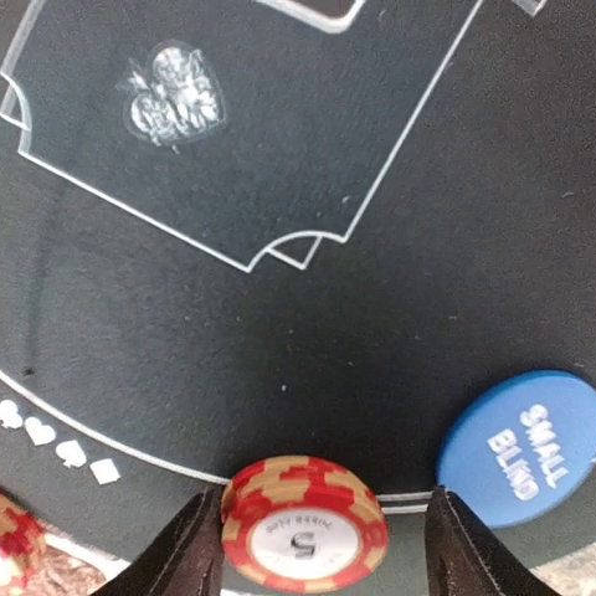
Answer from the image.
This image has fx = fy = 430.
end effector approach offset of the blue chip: 0.6 cm.
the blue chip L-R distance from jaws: 4.8 cm right.
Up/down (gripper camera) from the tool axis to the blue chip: Up.
